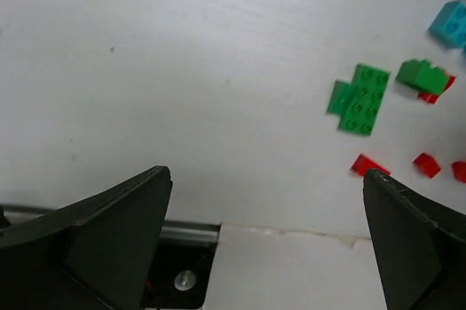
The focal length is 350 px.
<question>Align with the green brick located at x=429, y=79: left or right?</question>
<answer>right</answer>
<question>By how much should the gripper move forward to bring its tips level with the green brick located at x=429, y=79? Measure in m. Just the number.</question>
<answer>0.155</answer>
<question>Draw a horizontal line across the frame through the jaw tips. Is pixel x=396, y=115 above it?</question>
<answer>yes</answer>
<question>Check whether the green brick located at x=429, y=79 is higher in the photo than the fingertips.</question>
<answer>yes</answer>
